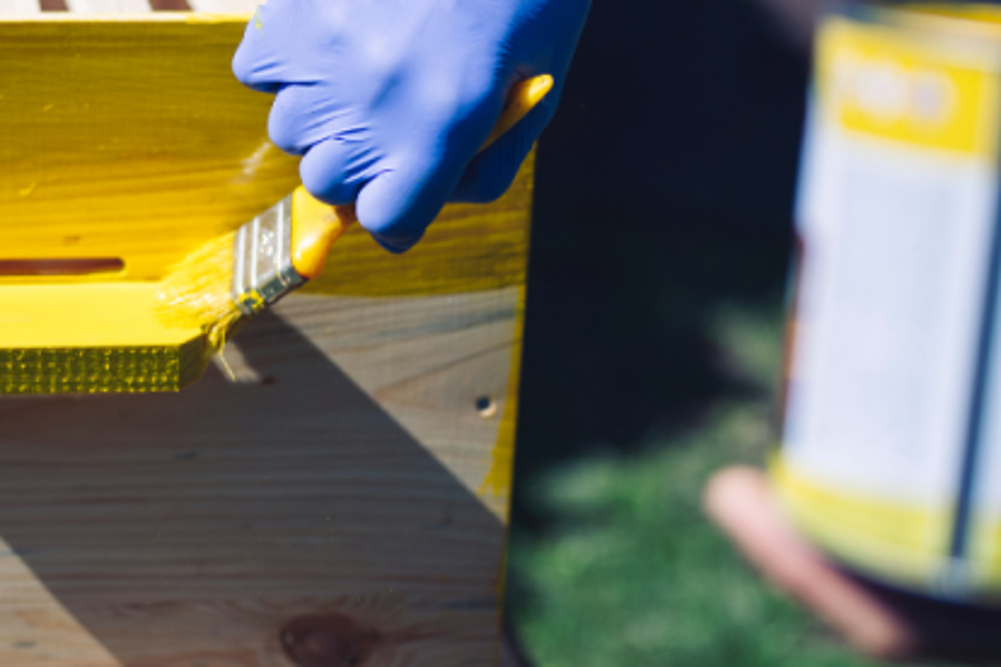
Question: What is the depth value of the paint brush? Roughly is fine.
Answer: 78 centimeters.

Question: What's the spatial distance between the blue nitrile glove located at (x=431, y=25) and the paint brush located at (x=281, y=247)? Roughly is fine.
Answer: 9 centimeters.

